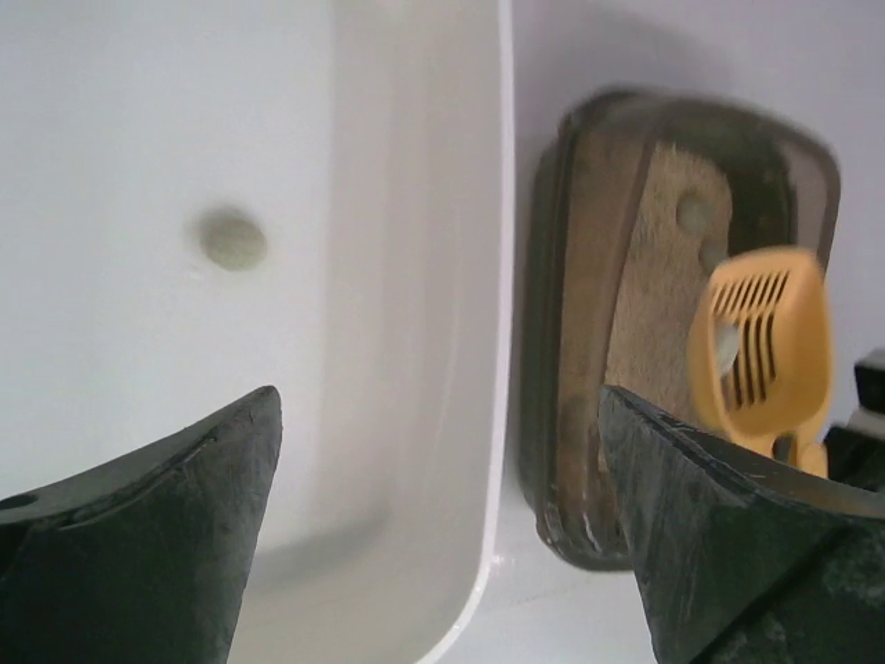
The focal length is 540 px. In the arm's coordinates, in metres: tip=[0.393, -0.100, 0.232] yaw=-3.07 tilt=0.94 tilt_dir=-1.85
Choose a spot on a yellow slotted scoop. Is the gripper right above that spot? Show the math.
Yellow slotted scoop: at (761, 353)
Where the gripper would land: (297, 356)
Error right in the image ≈ 0.255 m
Error up in the image ≈ 0.002 m
Image right, in the arm's axes = (cos(yaw), sin(yaw)) = (cos(-3.07), sin(-3.07)) = (-0.997, -0.072)
Image up, in the arm's axes = (-sin(yaw), cos(yaw)) = (0.072, -0.997)
Move = error right × image right + error up × image up = 0.255 × (-0.997, -0.072) + 0.002 × (0.072, -0.997) = (-0.254, -0.020) m
New position = tip + move = (0.393, -0.100) + (-0.254, -0.020) = (0.139, -0.120) m
Distance to move = √((-0.254)² + (-0.020)²) = 0.255 m
Lined up (within 0.02 m)? 0.255 ≥ 0.02, so no
